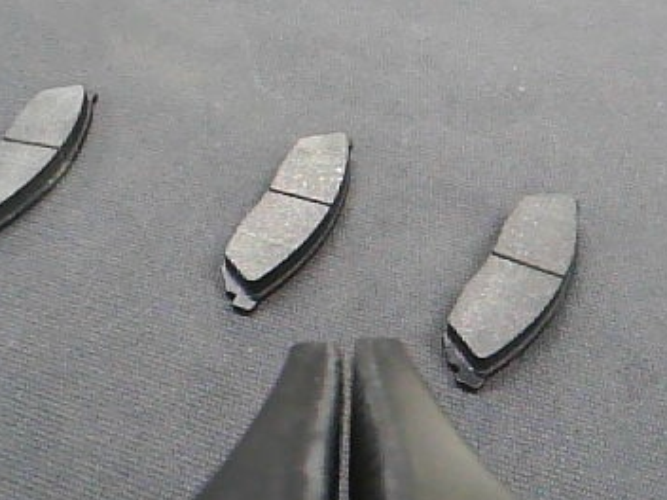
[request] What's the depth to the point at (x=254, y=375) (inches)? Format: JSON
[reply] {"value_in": 15.2}
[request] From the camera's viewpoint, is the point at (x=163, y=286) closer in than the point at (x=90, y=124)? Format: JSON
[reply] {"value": true}
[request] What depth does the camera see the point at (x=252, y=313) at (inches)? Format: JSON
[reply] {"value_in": 16.0}
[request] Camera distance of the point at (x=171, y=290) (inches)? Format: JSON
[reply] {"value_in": 16.4}
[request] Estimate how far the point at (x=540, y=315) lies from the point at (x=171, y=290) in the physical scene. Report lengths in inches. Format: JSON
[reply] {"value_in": 6.3}
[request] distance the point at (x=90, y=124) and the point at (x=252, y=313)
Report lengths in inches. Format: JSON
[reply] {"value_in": 6.2}
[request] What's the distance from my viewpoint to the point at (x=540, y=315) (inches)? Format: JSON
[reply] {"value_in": 15.2}
